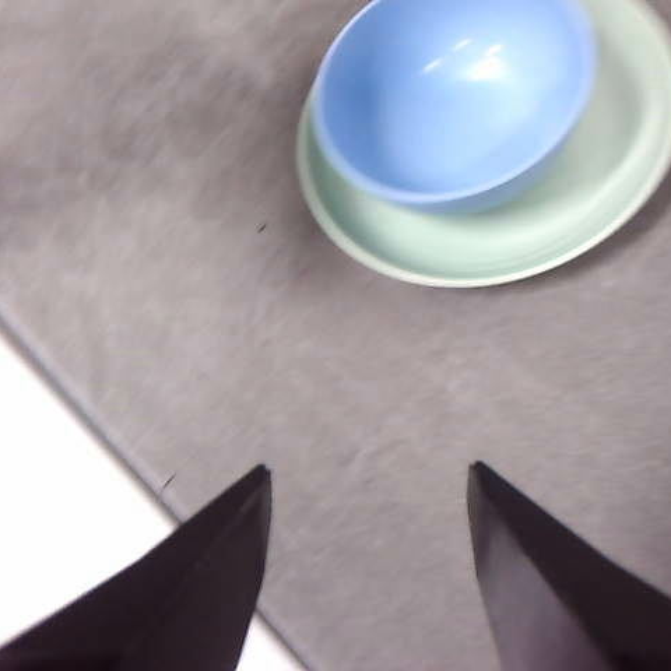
1. How far up or down in the gripper frame must the TCP shift to be aligned with the blue bowl seen at (446, 101) in meters?
up: 0.065
2. left or right of the gripper, the green plate seen at (617, 154)?
right
3. How far forward, along the gripper's axis, is the blue bowl seen at (446, 101) from the tips of the jaws in meters?
0.280
